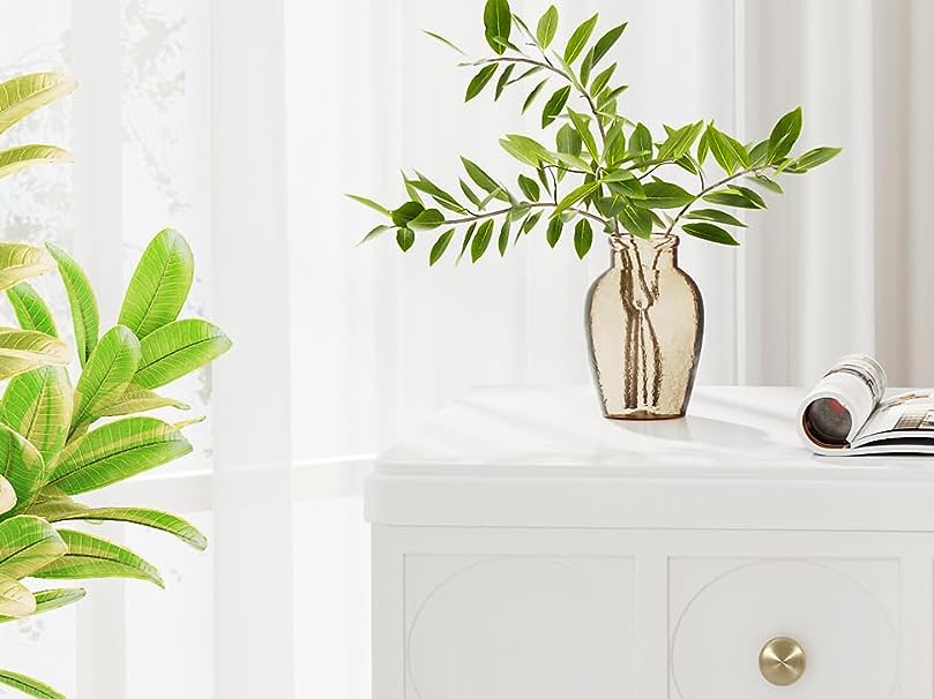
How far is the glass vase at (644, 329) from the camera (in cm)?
351.6
